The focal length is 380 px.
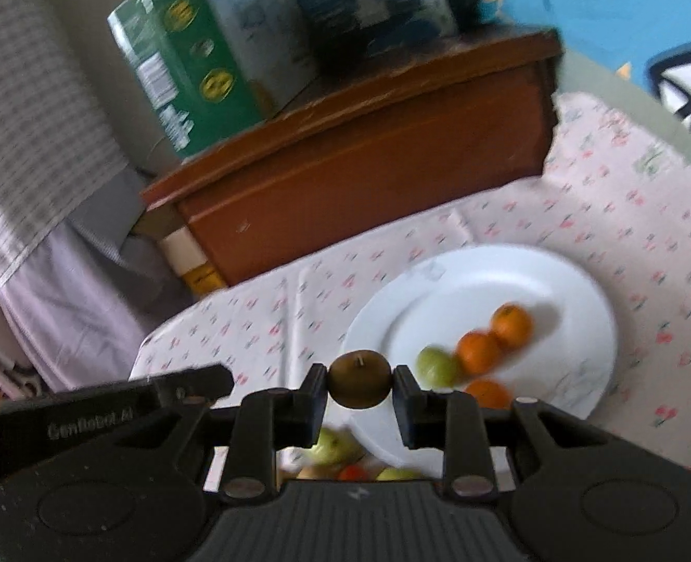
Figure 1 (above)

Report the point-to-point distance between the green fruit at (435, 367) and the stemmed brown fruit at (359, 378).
Somewhere around 0.122 m.
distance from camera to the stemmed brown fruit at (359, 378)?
Somewhere near 0.134 m.
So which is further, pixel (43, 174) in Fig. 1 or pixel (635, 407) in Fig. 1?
pixel (43, 174) in Fig. 1
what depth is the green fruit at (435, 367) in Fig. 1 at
That's 0.242 m.
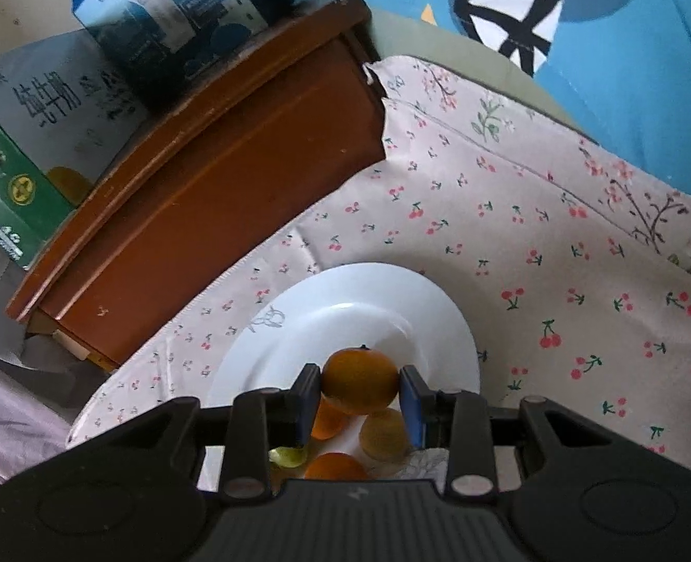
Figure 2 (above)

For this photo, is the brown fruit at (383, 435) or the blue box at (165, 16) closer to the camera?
Going with the brown fruit.
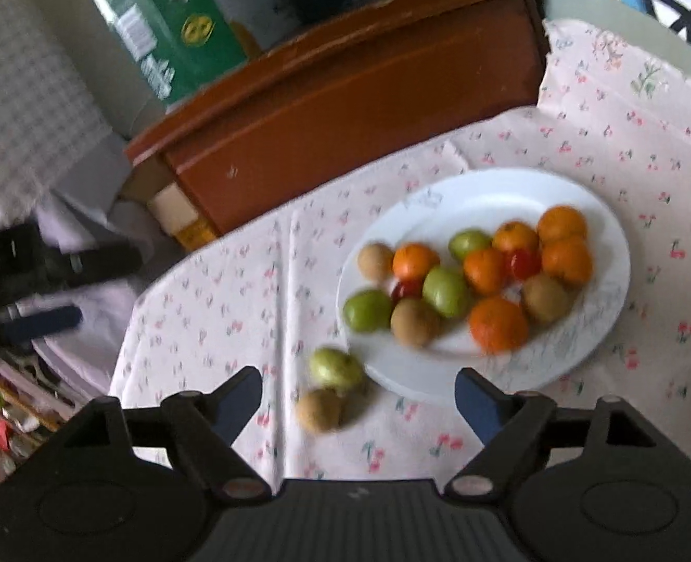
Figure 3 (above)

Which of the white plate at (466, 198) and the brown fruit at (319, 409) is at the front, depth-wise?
The closer one is the brown fruit.
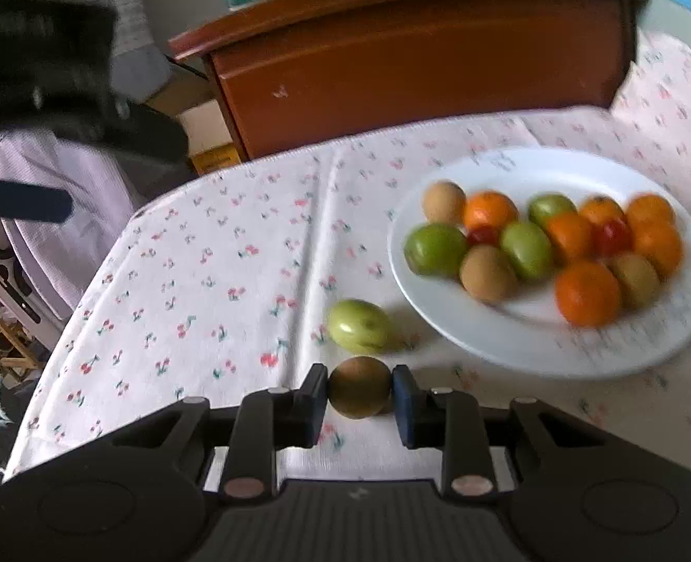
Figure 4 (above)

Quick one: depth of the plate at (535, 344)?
0.157 m from the camera.
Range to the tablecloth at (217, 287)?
It's roughly 0.265 m from the lens.
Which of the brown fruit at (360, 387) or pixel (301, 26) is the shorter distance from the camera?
Pretty sure it's the brown fruit at (360, 387).
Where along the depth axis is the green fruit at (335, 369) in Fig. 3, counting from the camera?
I'd estimate 0.229 m.
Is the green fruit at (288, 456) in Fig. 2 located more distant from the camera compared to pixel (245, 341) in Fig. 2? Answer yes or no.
No
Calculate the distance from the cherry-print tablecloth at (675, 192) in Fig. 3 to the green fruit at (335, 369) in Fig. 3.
Best guess: 0.284 m.
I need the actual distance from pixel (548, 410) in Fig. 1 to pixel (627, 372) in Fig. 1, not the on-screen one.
About 0.183 m apart.
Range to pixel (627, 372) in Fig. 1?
About 0.198 m.
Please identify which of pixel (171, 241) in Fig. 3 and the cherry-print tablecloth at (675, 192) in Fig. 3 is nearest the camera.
the cherry-print tablecloth at (675, 192) in Fig. 3
